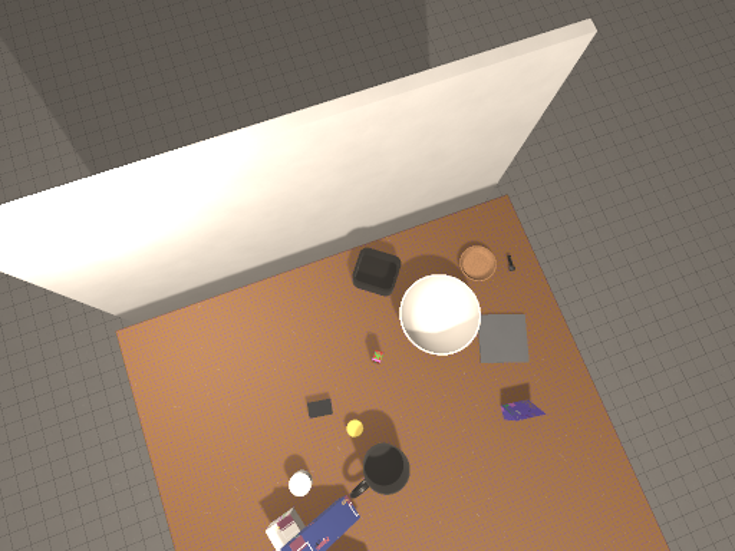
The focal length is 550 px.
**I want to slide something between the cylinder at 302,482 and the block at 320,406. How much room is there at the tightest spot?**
91 mm

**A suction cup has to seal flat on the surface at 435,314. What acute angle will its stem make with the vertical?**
0 deg

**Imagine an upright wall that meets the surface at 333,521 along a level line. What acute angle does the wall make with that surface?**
49 deg

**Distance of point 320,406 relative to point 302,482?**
134 mm

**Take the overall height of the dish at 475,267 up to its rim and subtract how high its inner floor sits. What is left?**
14 mm

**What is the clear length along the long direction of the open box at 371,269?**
73 mm

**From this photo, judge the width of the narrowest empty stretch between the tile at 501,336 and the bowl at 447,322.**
29 mm

